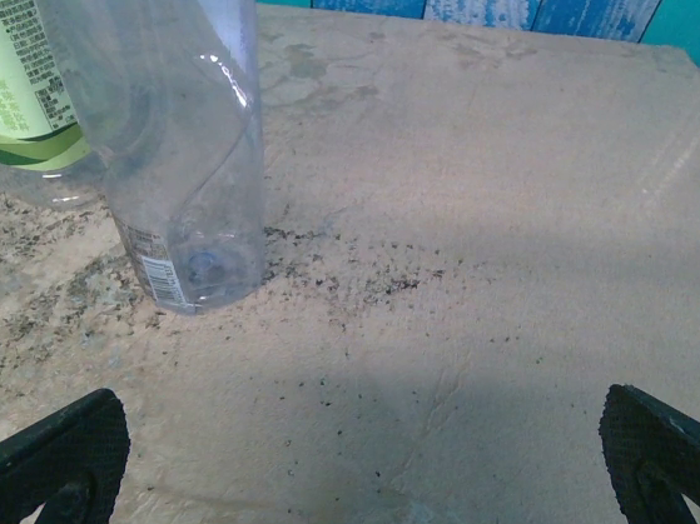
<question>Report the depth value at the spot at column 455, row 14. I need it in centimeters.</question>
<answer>40.9 centimeters</answer>
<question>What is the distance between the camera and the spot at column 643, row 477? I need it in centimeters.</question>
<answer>8.3 centimeters</answer>
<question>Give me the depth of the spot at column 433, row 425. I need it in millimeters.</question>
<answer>183 millimeters</answer>
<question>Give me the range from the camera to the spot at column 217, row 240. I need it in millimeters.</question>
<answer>172 millimeters</answer>
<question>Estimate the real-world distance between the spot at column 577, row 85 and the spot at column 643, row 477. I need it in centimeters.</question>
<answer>33.5 centimeters</answer>
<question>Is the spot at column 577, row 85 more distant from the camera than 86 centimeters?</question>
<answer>No</answer>
